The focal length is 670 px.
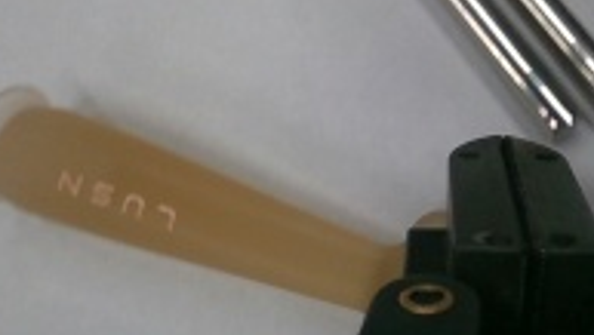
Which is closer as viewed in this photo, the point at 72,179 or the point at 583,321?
the point at 583,321

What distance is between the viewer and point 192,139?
12.7cm

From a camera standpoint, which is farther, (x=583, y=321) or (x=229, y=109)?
(x=229, y=109)

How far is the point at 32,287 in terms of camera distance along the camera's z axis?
12.7 centimetres

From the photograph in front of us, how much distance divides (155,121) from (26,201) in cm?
2.5

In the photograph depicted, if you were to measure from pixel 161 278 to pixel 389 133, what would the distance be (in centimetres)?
4.7

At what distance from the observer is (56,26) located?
0.454 feet

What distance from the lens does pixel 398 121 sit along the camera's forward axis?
0.393ft

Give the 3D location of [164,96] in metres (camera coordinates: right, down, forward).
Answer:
(-0.024, -0.013, 0.130)

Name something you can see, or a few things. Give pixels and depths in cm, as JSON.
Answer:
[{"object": "beige plastic handle", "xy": [152, 213], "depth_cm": 11.8}]

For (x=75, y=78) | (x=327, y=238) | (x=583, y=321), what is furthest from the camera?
(x=75, y=78)

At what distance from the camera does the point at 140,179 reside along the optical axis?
118 millimetres

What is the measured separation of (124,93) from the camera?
0.13 m

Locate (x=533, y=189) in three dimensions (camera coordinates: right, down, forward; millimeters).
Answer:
(30, 3, 81)

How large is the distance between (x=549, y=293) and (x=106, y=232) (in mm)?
78

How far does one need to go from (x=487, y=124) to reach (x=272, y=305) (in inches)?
1.93

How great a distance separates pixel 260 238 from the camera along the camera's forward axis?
115mm

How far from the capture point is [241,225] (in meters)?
0.12
